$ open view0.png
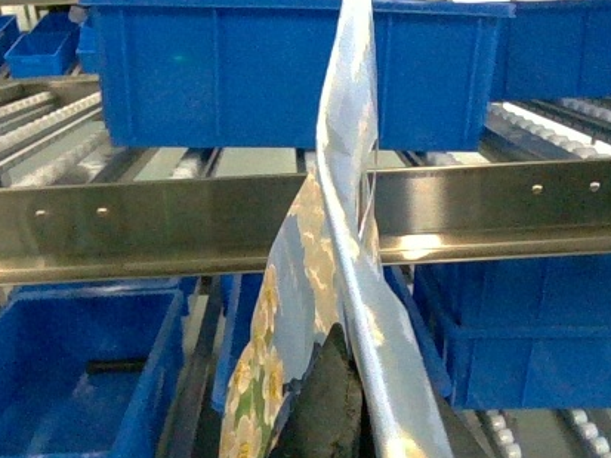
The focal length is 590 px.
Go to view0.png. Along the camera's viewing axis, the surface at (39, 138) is 39.7 in out.
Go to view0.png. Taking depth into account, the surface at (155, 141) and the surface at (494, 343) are 26.8 in apart.
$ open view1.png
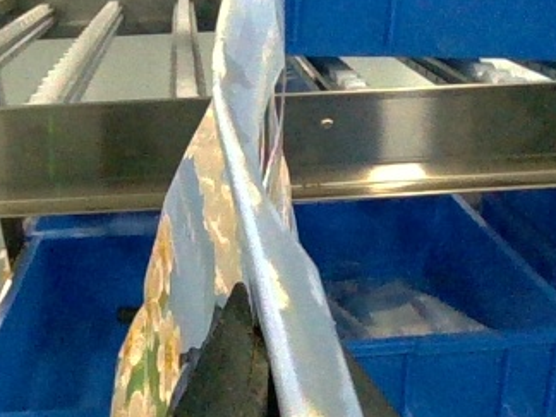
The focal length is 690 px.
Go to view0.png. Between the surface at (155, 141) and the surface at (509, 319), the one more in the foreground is the surface at (155, 141).
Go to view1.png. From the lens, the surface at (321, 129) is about 23.2 in away.
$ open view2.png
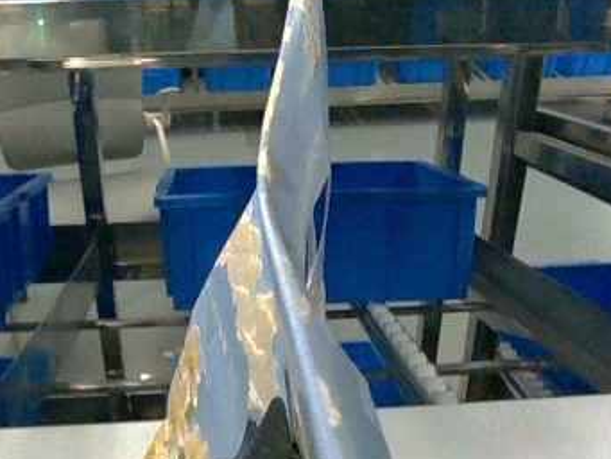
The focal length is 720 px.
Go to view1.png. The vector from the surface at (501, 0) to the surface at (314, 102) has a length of 10.7 in.
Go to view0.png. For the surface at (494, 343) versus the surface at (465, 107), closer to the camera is the surface at (465, 107).
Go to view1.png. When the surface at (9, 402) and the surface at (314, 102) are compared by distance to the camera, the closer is the surface at (314, 102).
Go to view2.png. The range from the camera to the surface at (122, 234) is 51.3 in.
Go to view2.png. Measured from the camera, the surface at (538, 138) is 47.3 in away.
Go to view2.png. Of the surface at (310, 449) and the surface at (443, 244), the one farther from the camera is the surface at (443, 244).
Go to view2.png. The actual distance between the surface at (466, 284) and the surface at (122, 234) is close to 24.3 in.
